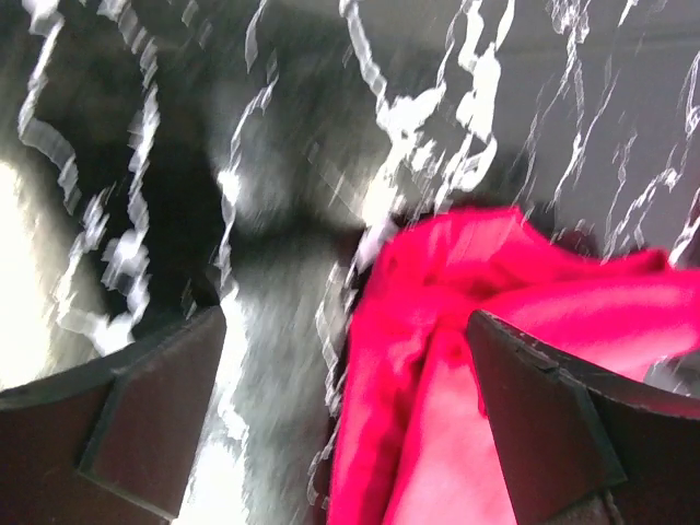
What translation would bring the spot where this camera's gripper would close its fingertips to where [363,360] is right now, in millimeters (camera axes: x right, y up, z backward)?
(7, -18, -21)

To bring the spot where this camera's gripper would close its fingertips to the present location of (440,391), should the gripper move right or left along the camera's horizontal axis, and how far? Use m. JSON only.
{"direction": "right", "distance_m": 0.036}

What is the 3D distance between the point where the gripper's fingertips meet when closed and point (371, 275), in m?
0.025

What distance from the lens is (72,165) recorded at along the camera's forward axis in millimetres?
116

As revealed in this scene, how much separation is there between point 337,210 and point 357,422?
9.1cm

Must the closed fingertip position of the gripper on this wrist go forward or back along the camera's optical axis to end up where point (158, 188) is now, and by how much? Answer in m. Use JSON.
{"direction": "back", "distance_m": 0.021}

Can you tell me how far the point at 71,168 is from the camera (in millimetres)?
117

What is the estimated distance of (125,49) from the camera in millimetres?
112

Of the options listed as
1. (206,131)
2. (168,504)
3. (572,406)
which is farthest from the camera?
(206,131)

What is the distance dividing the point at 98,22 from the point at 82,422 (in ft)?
0.323

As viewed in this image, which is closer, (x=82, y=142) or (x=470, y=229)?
(x=82, y=142)

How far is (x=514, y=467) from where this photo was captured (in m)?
0.111

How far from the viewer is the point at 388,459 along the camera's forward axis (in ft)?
0.613

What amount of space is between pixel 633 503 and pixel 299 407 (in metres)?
0.135

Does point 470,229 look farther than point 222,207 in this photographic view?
Yes

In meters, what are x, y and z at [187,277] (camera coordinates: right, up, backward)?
(-0.054, -0.004, -0.141)

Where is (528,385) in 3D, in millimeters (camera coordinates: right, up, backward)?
(43, -29, -103)

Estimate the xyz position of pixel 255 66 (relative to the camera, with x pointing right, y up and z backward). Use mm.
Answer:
(-29, 60, -127)

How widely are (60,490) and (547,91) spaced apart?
0.201 metres

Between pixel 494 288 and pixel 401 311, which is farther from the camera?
pixel 494 288

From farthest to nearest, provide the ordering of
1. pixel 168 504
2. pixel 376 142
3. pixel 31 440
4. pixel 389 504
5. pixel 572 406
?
pixel 389 504, pixel 376 142, pixel 168 504, pixel 572 406, pixel 31 440

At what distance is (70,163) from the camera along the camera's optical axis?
11.6cm

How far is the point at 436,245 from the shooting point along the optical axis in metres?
0.164

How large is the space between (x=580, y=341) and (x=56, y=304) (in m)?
0.192

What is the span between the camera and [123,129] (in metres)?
0.119

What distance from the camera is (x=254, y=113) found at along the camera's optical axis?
131 millimetres

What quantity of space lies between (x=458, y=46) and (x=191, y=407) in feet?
0.490
